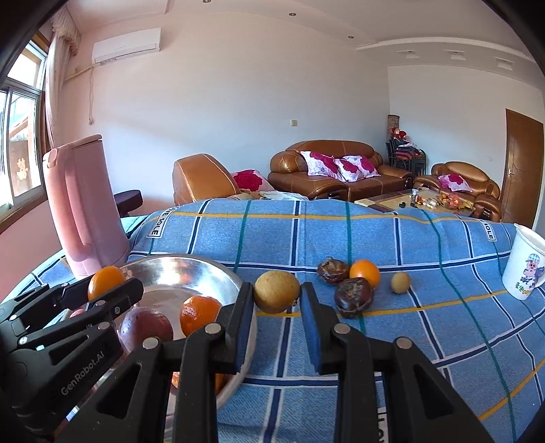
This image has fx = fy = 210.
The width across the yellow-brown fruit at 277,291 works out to 26 mm.
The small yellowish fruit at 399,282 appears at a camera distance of 218 mm.
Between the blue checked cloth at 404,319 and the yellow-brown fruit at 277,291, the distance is 172 mm.
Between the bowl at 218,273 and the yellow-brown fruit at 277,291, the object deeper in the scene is the bowl.
